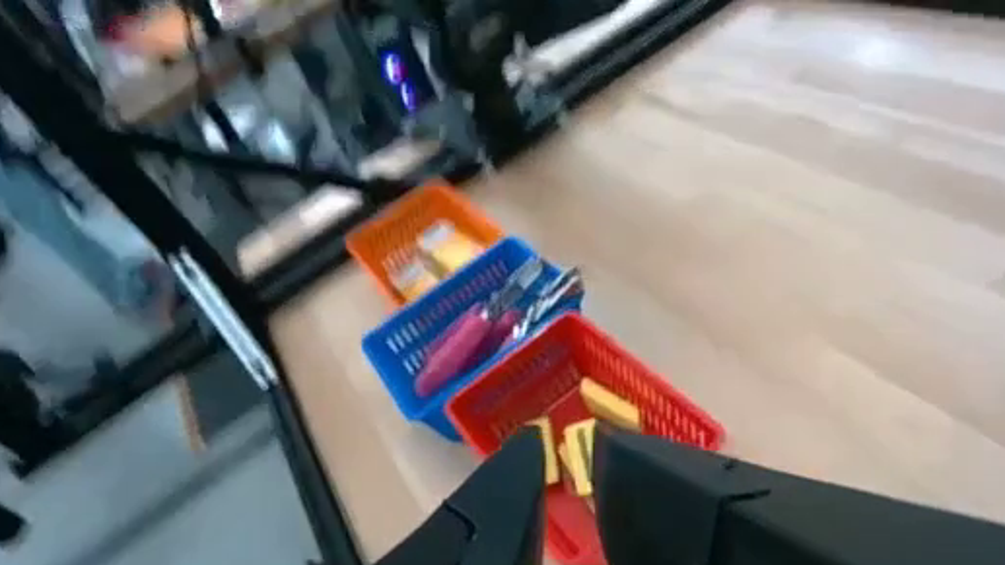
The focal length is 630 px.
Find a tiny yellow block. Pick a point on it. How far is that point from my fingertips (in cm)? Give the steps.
Where the fingertips would meet: at (575, 454), depth ≈ 10.9 cm
Tiny yellow block: at (609, 406), depth ≈ 41.1 cm
Forward = object depth − fingertip depth = 41.1 − 10.9 = 30.2 cm
Right of the fingertips ≈ 5.1 cm
Down from the fingertips ≈ 2.1 cm
Straight-line distance = √(forward² + right² + down²) = √(30.2² + 5.1² + 2.1²) = 30.7 cm
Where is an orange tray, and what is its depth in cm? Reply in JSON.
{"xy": [381, 243], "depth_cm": 62.1}
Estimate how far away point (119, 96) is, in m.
1.687
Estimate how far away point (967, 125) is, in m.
0.496
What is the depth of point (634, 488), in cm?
8.5
